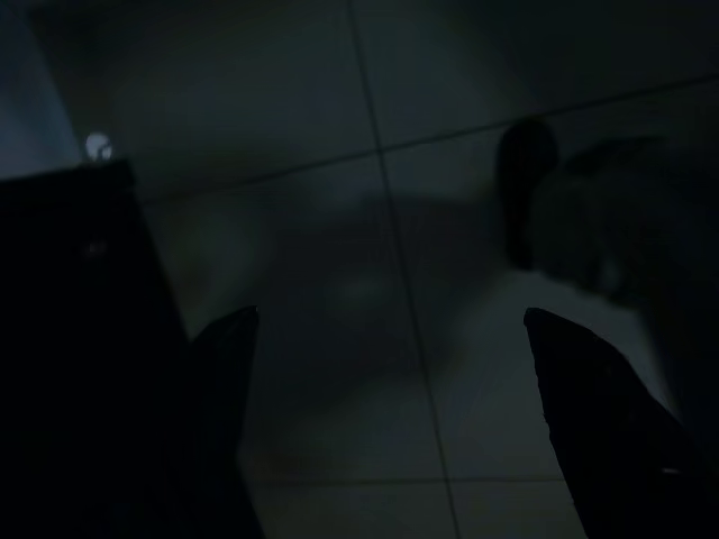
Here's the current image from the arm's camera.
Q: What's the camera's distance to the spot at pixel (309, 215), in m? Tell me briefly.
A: Roughly 0.585 m from the viewpoint.
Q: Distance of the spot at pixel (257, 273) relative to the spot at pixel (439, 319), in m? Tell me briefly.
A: Roughly 0.258 m.
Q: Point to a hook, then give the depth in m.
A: No hook in view, so I can't say.
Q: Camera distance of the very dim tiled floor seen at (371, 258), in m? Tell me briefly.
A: About 0.594 m from the camera.
